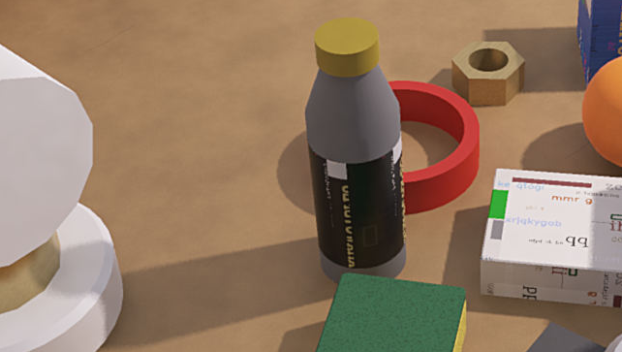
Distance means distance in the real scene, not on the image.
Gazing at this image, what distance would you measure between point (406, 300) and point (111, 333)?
156 mm

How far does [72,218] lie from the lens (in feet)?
2.240

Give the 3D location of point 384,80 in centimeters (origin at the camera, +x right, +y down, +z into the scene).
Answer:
(3.5, -4.6, 61.3)

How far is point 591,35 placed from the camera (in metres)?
0.761

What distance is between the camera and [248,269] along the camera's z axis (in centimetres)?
69.3

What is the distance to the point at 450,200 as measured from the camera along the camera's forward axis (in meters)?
0.719

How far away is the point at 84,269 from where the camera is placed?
65.3 centimetres

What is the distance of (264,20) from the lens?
873 millimetres

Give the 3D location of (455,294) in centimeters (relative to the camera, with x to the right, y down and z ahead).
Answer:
(7.0, 5.7, 62.4)

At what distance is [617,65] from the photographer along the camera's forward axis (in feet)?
2.317

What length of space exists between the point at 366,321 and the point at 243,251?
0.112 meters

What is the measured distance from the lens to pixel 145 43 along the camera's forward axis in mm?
864

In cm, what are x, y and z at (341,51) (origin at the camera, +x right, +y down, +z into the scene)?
(1.4, -5.7, 58.9)

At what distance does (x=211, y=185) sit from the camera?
2.453 feet
